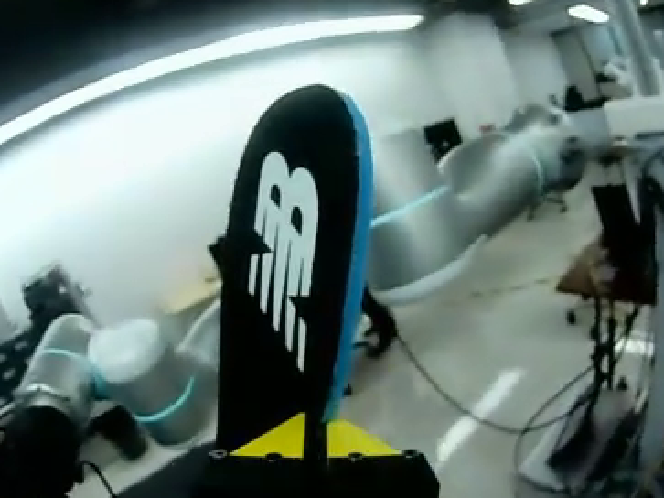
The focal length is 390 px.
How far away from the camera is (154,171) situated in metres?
2.831

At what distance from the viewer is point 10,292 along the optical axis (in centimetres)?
220.6

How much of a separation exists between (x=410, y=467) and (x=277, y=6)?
11.969ft

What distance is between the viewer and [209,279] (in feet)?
9.636

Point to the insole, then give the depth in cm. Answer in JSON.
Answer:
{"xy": [291, 259], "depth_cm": 14.5}

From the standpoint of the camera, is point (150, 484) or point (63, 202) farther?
point (63, 202)

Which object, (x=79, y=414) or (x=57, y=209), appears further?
(x=57, y=209)

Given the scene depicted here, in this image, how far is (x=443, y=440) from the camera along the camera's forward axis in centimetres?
152.8

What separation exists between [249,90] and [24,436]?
3426 mm

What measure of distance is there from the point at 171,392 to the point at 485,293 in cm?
256.1

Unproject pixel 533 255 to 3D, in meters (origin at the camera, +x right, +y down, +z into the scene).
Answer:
(1.654, 0.036, 2.876)

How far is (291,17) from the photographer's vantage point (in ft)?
9.844

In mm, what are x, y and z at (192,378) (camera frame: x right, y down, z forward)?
(-178, 164, 452)

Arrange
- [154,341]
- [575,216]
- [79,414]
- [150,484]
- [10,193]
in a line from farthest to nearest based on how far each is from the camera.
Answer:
1. [575,216]
2. [10,193]
3. [150,484]
4. [154,341]
5. [79,414]

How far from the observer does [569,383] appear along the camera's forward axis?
1.484 metres

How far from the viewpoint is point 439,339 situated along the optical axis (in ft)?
7.635

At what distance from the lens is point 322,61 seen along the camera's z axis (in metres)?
3.596

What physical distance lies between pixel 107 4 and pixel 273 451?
3.436 meters
